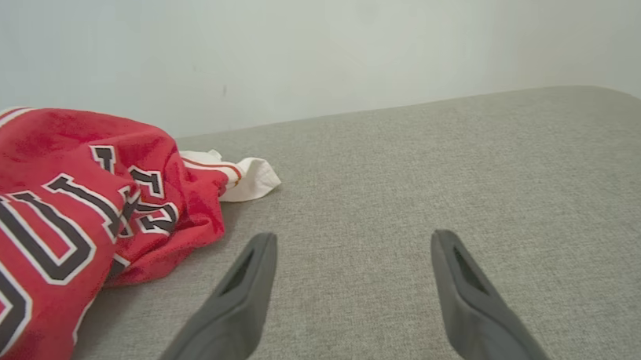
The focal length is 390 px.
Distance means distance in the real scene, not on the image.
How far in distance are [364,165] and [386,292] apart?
0.133 m

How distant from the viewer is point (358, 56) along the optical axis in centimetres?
58.5

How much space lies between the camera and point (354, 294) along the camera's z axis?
0.198m

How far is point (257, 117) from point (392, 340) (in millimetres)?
508

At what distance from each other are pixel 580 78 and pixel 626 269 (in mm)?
528

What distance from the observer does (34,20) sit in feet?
1.871

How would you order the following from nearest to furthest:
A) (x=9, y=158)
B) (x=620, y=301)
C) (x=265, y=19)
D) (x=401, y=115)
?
(x=620, y=301)
(x=9, y=158)
(x=401, y=115)
(x=265, y=19)

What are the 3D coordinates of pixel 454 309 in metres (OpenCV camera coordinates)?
(0.030, 0.029, 0.083)

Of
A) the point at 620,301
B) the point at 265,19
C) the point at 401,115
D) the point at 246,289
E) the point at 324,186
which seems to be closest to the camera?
the point at 246,289

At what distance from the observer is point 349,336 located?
180 mm

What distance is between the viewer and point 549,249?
20.2 cm

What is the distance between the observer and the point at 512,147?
300 millimetres

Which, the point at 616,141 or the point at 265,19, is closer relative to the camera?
the point at 616,141

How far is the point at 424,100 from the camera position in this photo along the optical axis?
61.2 cm

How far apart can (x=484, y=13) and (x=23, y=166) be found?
0.567 m

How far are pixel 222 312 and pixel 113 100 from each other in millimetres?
632

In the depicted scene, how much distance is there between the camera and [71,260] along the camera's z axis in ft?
0.625

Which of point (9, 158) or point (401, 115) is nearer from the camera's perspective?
point (9, 158)

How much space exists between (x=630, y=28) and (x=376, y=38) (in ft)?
1.304

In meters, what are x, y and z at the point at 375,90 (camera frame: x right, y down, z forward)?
(0.087, -0.140, 0.609)

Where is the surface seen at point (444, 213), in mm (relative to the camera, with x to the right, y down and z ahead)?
(79, 21, 239)

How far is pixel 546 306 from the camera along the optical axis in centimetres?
17.3

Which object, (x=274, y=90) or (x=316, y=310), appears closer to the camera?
(x=316, y=310)
